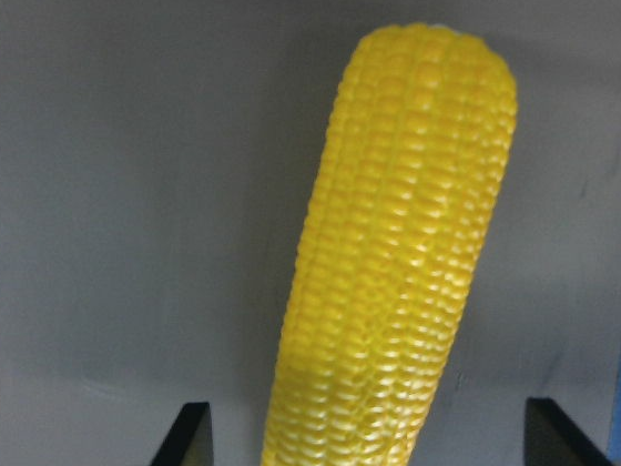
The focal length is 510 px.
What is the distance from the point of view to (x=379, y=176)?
129 millimetres

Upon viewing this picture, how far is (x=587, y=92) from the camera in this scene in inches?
6.65

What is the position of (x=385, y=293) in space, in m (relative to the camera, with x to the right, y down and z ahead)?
(0.019, 0.015, 0.130)

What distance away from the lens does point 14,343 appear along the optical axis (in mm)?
173

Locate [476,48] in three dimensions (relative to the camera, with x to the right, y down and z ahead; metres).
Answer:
(0.042, -0.047, 0.128)

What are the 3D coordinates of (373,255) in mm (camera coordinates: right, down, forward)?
(16, 6, 130)

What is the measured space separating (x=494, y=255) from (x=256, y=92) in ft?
0.32

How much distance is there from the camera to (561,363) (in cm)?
17.8

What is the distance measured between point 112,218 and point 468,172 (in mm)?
113

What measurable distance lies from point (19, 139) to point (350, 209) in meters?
0.11

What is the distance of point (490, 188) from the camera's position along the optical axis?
0.13m

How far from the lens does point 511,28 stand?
6.56 inches

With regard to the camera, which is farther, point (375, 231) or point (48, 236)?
point (48, 236)

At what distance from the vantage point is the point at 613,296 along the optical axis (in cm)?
17.6

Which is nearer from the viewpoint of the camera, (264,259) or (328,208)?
(328,208)

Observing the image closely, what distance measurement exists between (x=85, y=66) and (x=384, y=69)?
3.87 inches

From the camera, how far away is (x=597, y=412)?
0.590 ft

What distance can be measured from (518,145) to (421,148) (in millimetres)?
62

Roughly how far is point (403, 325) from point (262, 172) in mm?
70

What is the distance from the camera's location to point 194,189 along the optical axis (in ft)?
0.56

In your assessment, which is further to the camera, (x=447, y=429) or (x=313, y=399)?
(x=447, y=429)
